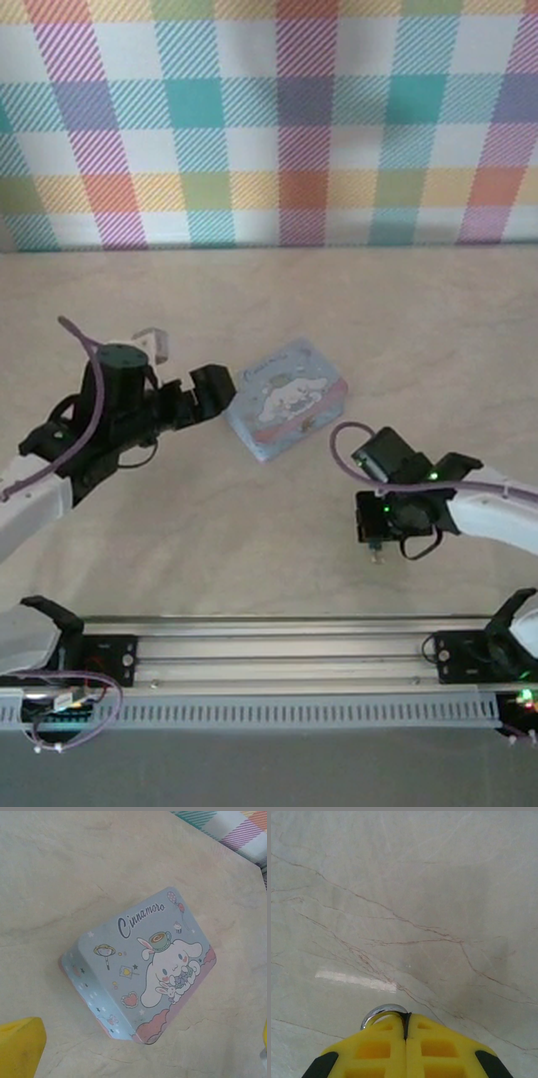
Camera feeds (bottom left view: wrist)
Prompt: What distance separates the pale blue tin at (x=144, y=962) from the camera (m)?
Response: about 0.239 meters

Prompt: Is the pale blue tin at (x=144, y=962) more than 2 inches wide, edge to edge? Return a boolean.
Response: true

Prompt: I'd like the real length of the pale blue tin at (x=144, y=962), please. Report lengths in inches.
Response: about 7.2 inches

